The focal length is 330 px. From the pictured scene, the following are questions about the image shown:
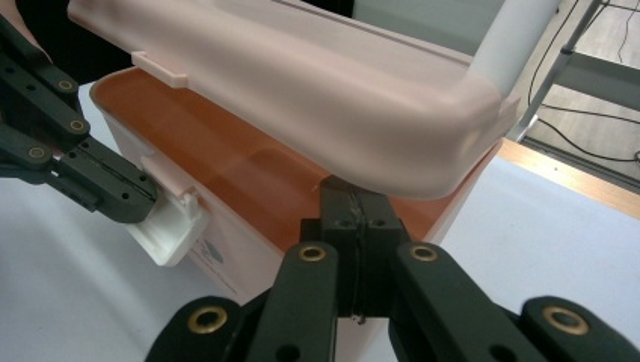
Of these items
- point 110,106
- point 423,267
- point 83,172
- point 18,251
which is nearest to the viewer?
point 423,267

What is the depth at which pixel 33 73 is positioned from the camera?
14.5 centimetres

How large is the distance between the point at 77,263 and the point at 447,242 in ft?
0.99

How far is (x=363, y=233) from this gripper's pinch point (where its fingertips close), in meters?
0.03

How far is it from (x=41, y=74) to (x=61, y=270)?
169 mm

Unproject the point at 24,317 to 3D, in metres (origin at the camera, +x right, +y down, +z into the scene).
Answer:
(-0.199, 0.093, 0.221)

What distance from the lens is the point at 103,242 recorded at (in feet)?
0.87

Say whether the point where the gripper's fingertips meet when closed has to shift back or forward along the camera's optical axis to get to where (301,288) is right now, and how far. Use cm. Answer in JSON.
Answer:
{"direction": "back", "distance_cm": 5.2}

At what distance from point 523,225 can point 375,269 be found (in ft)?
0.95

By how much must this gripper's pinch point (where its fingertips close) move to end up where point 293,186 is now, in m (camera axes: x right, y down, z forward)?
(-0.034, -0.001, 0.211)

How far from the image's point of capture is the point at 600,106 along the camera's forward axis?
1.78m

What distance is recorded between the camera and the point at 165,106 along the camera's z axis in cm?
25.0

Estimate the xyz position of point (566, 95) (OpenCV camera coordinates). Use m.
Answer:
(1.403, -0.482, 1.845)

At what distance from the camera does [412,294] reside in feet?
0.20

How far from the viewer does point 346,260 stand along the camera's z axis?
7.9 cm

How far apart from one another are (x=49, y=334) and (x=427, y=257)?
26.1cm

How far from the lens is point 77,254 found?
25.7cm

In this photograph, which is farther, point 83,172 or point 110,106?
point 110,106

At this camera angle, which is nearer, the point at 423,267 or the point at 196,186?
the point at 423,267

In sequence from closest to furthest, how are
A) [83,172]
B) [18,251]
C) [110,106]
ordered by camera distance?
[83,172] < [110,106] < [18,251]

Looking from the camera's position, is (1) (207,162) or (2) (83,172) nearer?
(2) (83,172)

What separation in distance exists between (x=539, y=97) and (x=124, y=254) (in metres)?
1.70

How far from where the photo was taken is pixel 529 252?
284 mm

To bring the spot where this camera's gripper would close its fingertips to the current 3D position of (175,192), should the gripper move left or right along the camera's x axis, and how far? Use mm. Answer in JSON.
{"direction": "left", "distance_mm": 70}

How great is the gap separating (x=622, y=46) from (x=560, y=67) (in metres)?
1.58

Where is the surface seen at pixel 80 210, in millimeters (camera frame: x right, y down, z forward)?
(-211, 26, 288)

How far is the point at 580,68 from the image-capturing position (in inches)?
51.77
